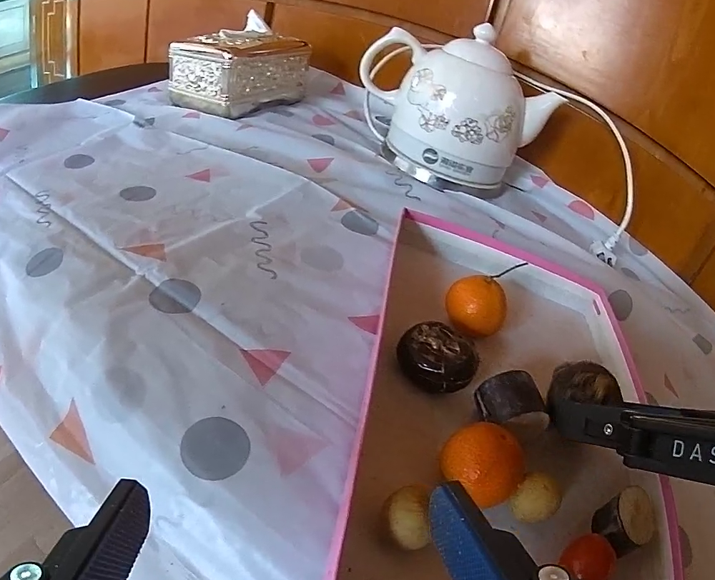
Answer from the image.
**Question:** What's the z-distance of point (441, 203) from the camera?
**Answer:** 0.420 m

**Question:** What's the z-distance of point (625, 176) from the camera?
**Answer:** 0.492 m

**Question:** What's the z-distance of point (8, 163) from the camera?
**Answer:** 0.331 m

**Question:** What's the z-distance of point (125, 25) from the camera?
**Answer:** 0.854 m

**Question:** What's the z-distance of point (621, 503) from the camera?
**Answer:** 0.177 m

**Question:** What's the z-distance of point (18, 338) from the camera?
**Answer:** 0.200 m

